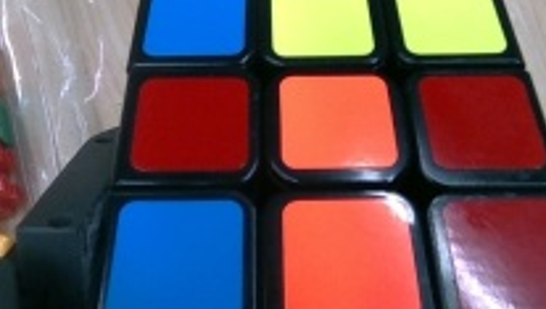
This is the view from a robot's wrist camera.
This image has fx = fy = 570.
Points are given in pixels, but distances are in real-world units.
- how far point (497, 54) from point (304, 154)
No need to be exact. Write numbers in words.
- Three centimetres.
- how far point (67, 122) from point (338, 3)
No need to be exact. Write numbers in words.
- Twenty-one centimetres.
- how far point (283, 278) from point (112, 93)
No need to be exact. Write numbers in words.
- Twenty-two centimetres.
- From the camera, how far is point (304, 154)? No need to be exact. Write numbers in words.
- Seven centimetres.
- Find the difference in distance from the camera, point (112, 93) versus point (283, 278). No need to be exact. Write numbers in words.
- Twenty centimetres.
